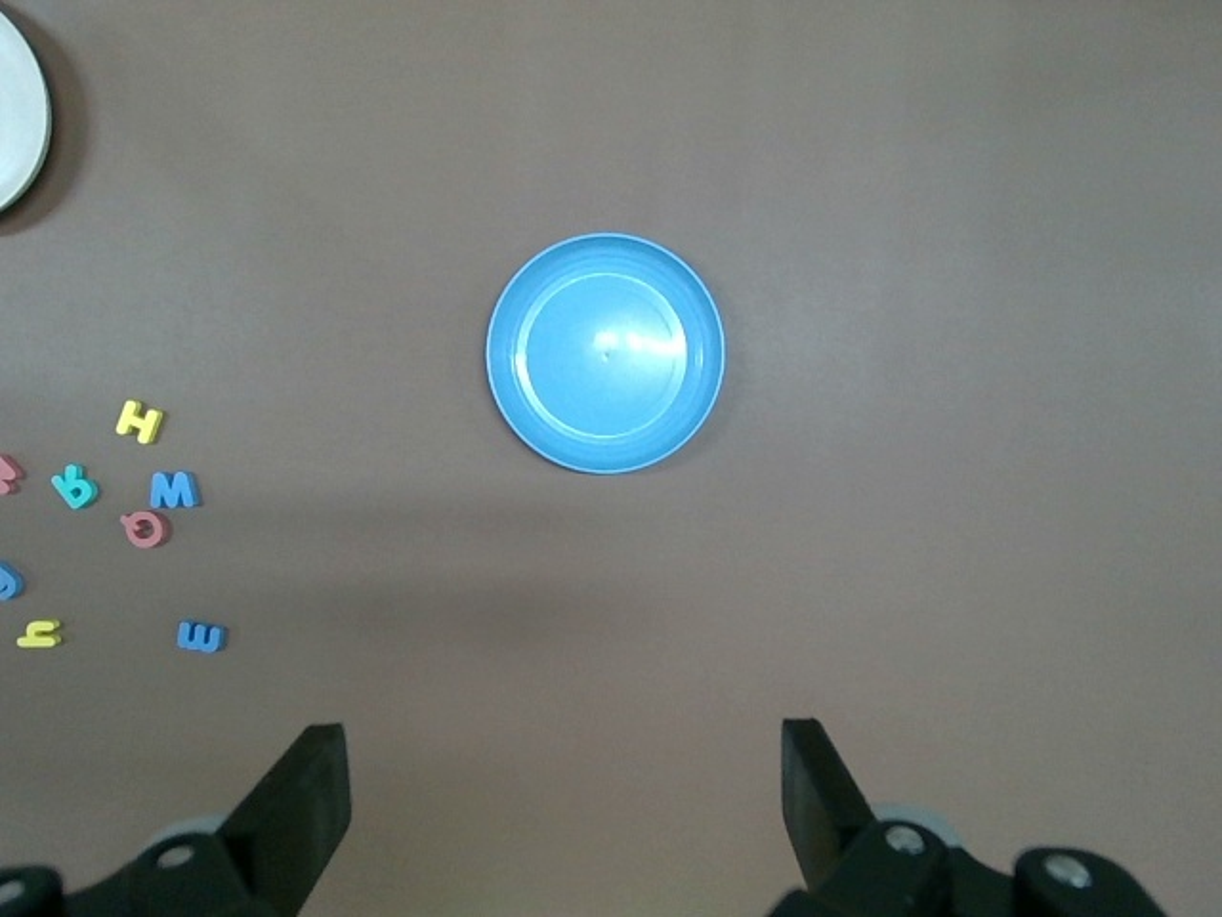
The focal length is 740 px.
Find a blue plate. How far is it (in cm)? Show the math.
Pixel: (604, 333)
Edge pixels: (606, 234), (606, 472)
Size in pixels = 472 - 234 = 238 px
Physical size ≈ 19.9 cm
Distance from the camera = focal length * physical size / size in pixels = 740 * 19.9 / 238 = 61.9 cm
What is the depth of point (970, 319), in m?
0.633
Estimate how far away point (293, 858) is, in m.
0.124
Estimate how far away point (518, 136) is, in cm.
62.7
